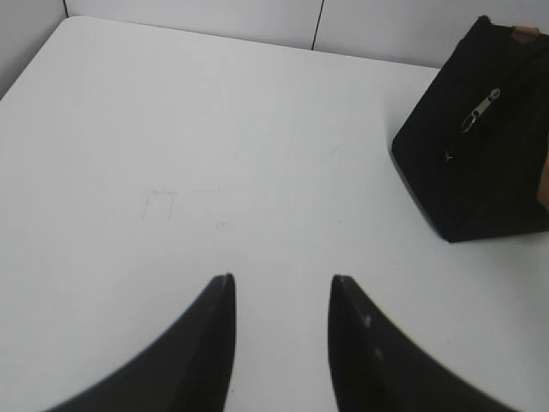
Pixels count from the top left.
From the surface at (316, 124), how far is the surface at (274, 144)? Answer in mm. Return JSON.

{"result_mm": 78}

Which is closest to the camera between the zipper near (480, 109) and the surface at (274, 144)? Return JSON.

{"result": "zipper near (480, 109)"}

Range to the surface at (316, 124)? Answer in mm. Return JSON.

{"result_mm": 578}

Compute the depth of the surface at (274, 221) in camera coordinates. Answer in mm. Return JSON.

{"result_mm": 454}

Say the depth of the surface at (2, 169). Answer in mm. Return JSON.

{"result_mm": 461}

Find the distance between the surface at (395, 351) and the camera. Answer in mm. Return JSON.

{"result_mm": 80}

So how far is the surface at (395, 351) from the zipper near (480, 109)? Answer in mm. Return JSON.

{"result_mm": 377}

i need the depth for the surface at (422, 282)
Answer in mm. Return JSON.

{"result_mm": 420}

